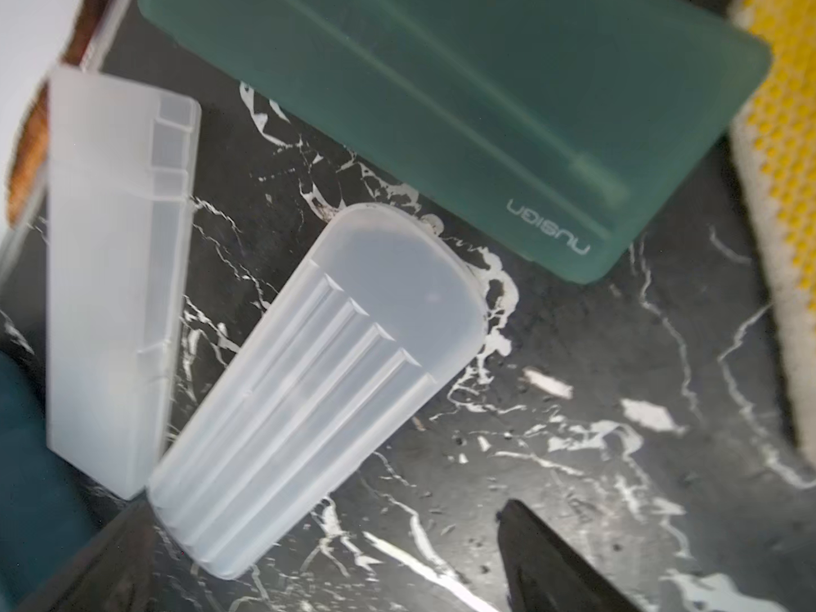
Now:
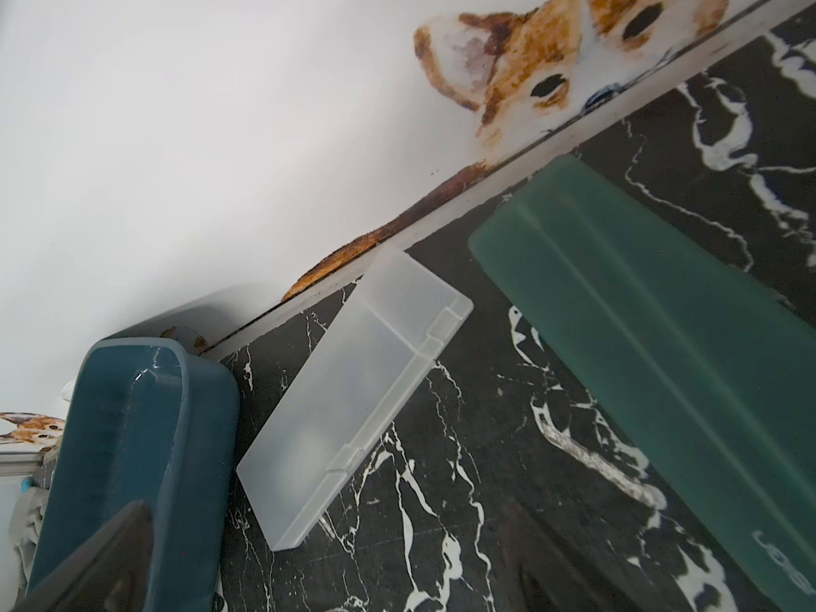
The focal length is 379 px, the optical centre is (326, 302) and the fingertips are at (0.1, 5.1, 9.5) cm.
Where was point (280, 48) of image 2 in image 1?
out of view
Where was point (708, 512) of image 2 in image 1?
[470, 207]
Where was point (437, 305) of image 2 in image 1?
[145, 120]
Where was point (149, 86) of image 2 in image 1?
out of view
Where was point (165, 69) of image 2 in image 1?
out of view
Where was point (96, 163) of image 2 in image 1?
out of view
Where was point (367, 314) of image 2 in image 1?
[84, 177]
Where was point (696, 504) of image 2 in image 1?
[459, 206]
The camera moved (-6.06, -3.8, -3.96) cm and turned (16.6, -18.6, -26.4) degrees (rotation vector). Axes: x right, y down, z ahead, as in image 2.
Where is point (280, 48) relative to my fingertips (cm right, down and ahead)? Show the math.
Same point in image 1: out of view, so can't triangulate
Depth ≈ 19.3 cm
Right of the camera ≈ -2.3 cm
Down from the camera ≈ -12.1 cm
Offset = (right, down, depth) - fingertips = (-2.3, -12.1, 19.3) - (0.1, 5.1, 9.5) = (-2.4, -17.2, 9.8) cm
Is that point where the fingertips would close? no
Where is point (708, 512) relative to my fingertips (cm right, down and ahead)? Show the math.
Same point in image 1: (470, 207)
Lens distortion: small, but non-square pixels can throw off triangulation
Depth ≈ 15.6 cm
Right of the camera ≈ 15.8 cm
Down from the camera ≈ 8.1 cm
Offset = (right, down, depth) - fingertips = (15.8, 8.1, 15.6) - (0.1, 5.1, 9.5) = (15.7, 3.0, 6.1) cm
Is that point where the fingertips would close? no
